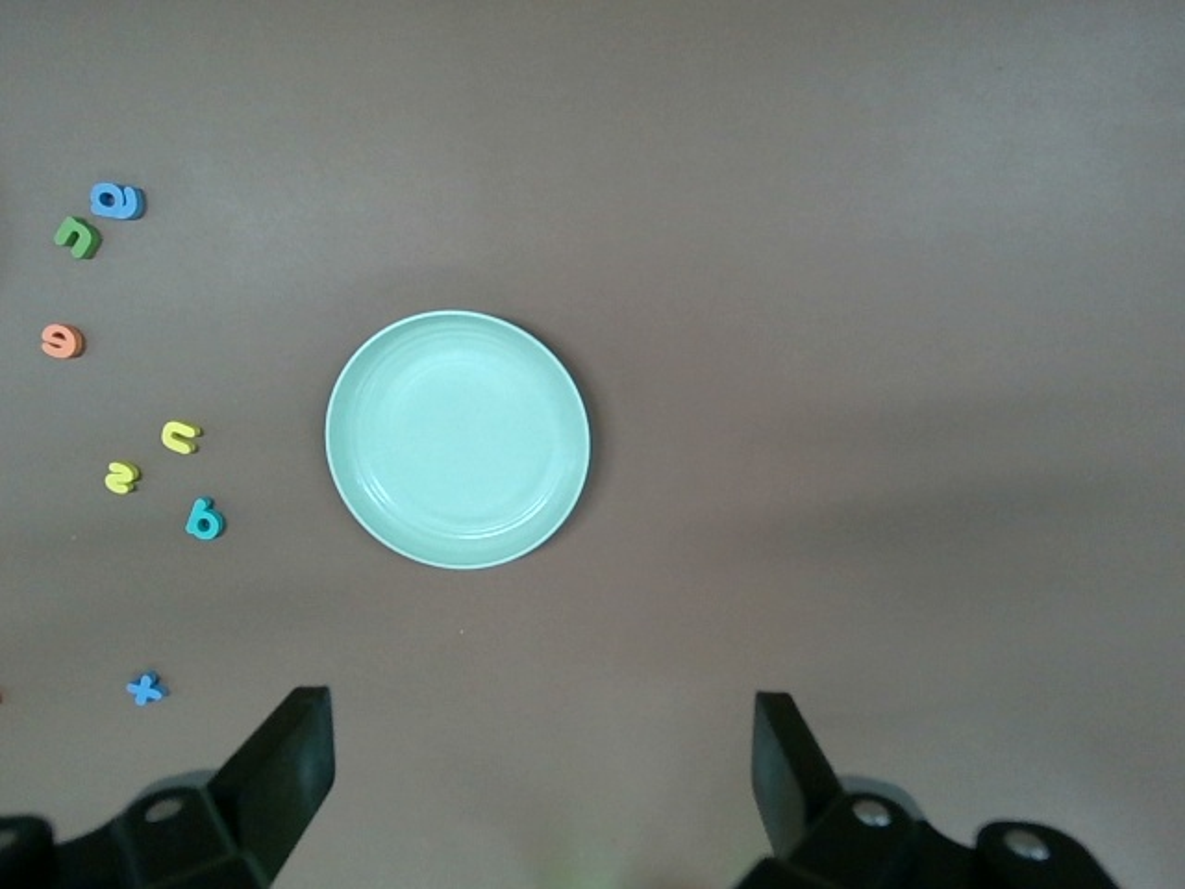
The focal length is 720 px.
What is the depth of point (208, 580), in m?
0.593
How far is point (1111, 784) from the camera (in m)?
0.620
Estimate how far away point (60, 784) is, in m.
0.640
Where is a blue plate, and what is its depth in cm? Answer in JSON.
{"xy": [454, 421], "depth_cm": 55.4}
